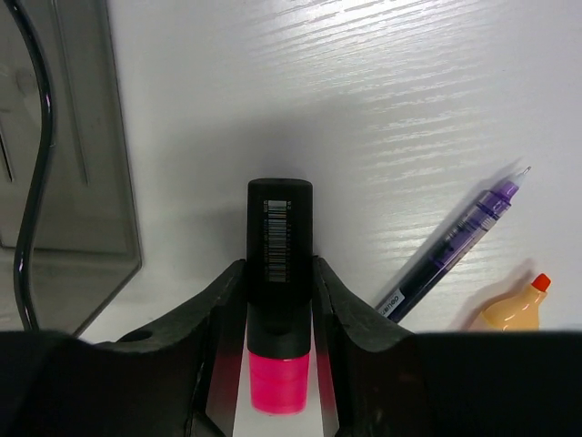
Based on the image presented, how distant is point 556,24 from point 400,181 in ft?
0.227

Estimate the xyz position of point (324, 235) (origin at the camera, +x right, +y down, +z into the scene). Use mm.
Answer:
(13, 6, 145)

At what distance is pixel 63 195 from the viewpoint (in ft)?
0.480

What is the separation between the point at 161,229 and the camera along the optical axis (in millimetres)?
150

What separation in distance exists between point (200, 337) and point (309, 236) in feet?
0.226

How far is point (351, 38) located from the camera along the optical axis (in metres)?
0.121

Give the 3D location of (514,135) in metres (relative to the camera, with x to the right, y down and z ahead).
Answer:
(0.079, -0.031, 0.127)

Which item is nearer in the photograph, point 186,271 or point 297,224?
point 297,224

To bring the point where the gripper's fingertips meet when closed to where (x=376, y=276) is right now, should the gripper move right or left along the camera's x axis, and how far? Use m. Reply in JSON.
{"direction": "right", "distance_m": 0.040}

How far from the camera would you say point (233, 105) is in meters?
0.131

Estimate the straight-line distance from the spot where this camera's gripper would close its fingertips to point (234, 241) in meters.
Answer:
0.022

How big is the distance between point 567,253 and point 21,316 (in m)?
0.186

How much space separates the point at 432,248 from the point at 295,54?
0.296 feet

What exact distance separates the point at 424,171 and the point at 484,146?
0.023 metres

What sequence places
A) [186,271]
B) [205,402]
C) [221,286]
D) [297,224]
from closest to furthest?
1. [205,402]
2. [221,286]
3. [297,224]
4. [186,271]

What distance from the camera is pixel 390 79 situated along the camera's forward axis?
4.89 inches

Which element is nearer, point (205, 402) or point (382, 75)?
point (205, 402)

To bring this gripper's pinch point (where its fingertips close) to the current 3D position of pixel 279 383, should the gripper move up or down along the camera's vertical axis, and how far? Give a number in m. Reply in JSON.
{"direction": "down", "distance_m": 0.047}

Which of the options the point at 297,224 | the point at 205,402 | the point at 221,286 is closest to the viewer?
the point at 205,402

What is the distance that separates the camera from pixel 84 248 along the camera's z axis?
6.07 inches

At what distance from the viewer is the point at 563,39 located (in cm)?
11.6

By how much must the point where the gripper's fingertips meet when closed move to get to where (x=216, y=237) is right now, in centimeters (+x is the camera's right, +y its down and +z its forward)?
(-2.6, -1.3, 0.0)

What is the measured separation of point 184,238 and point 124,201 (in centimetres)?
2.8

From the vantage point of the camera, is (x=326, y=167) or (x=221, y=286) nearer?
(x=221, y=286)

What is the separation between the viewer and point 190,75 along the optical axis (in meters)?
0.128

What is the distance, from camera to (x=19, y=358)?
33 millimetres

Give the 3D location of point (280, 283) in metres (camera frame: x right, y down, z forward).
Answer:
(-0.005, 0.024, 0.137)
